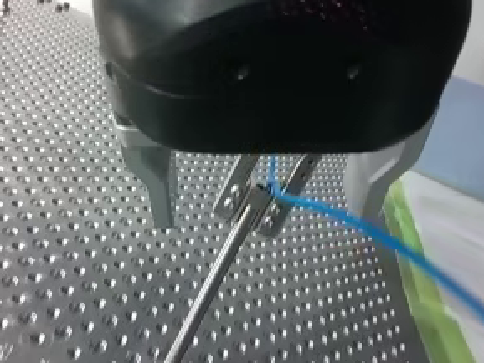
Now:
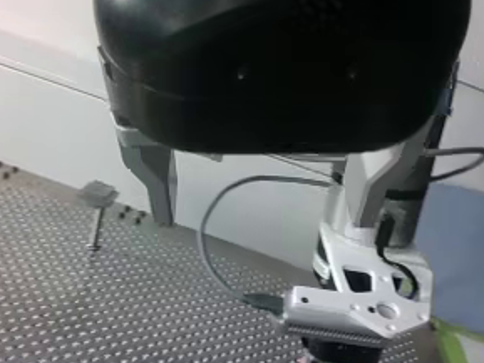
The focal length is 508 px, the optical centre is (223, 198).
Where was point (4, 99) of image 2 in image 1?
out of view
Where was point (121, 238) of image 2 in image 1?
[38, 13]
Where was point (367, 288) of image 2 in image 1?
out of view
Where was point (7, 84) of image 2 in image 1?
out of view
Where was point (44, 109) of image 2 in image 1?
out of view
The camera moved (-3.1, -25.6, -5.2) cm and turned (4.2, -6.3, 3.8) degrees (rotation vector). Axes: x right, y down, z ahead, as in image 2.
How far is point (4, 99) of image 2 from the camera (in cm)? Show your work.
In image 1: out of view, so can't triangulate
Depth by eye: about 136.0 cm
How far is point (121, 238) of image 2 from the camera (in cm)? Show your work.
In image 1: (38, 13)
Lens distortion: small
Without the rotation = (38, 13) rotated by (-4.2, 6.3, -3.8) degrees = (93, 70)
Parallax in y = 70 - 238 = -168 px
Pixels from centre = 70 - 198 = -128 px
Depth = (focal length * move down - pixels from centre * move ahead) / parallax = (508 * (-25.6) - (-128) * (-5.2)) / (-168) = (-13004.8 - 665.6) / (-168) = -13670.4 / (-168) = 81.4 cm
